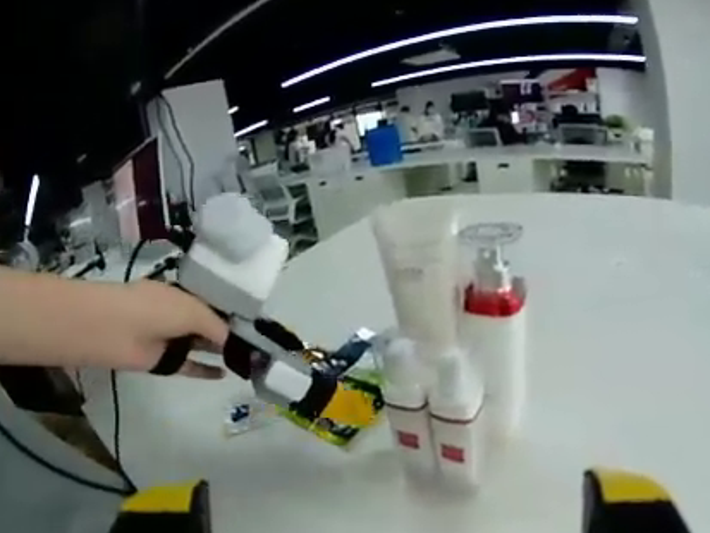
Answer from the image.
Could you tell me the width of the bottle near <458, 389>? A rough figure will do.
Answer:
29 mm.
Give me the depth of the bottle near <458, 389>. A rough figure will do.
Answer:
188 mm.
